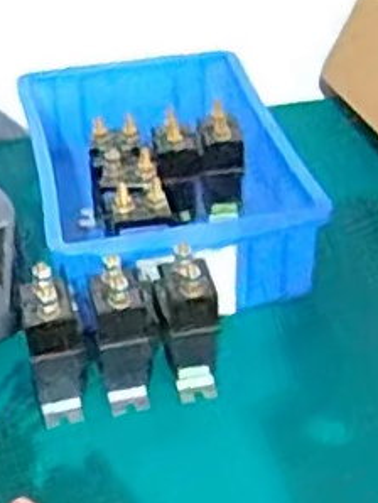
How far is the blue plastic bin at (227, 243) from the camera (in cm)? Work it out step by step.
Endpoints: (39, 193), (327, 194)
True span ≈ 20.7 cm
Span in the image = sqrt((327 - 39)^2 + (194 - 193)^2) = 288 px
Focal length ≈ 950 px
Depth = focal length * true span / span in the image = 950 * 20.7 / 288 = 68.3 cm
